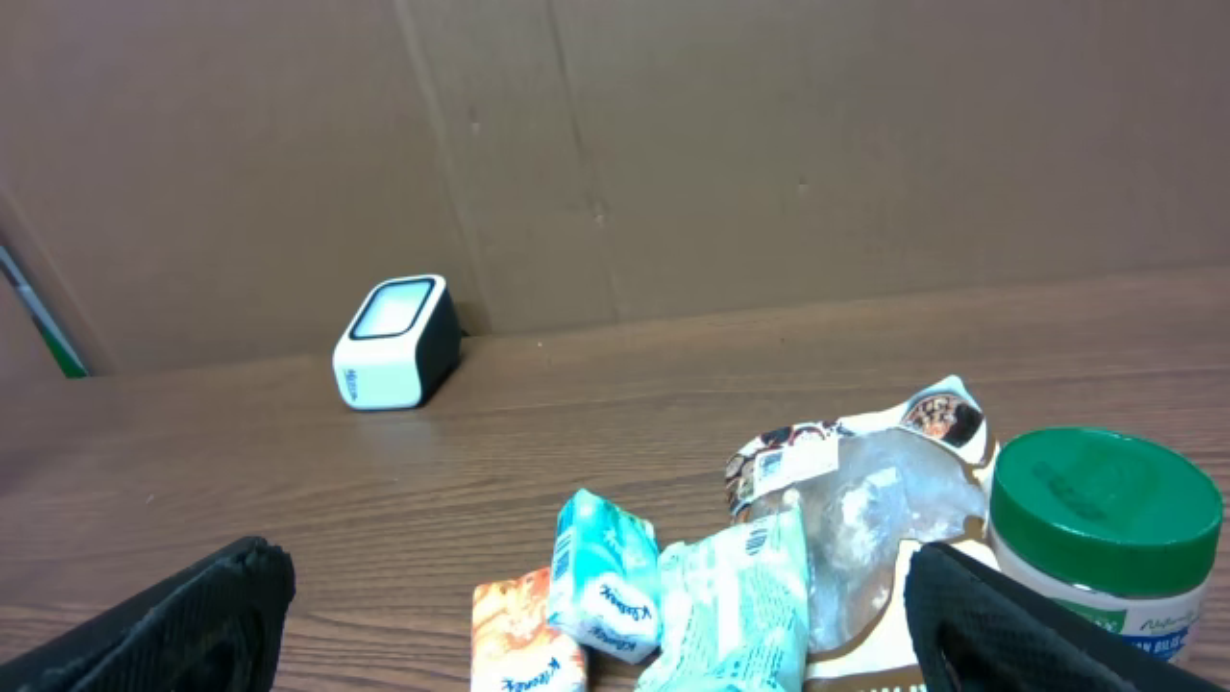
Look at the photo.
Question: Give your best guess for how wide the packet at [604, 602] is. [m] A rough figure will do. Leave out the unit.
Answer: 0.05

